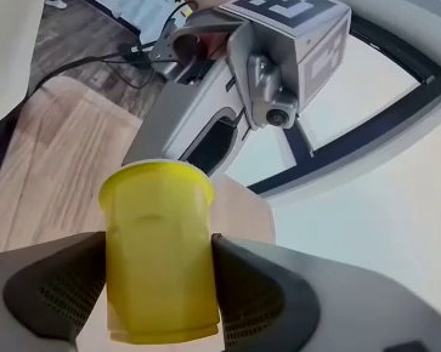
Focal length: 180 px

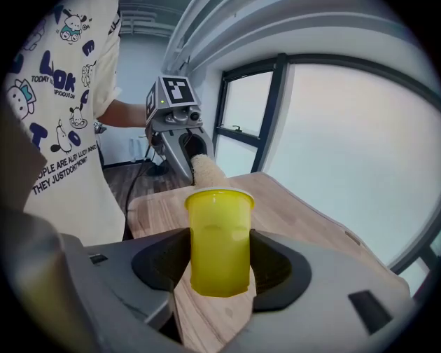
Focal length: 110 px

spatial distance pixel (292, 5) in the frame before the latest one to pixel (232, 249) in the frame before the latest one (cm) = 14.0
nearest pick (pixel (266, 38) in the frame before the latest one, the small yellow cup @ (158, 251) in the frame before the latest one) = small yellow cup @ (158, 251) in the frame before the latest one
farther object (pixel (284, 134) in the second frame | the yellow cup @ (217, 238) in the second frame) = pixel (284, 134) in the second frame
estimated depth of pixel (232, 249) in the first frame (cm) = 8.1
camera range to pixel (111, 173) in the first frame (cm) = 25.7
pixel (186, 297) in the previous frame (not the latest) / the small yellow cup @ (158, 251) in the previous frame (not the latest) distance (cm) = 2.3
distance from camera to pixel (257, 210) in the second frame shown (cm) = 38.4
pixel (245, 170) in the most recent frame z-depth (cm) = 119.5
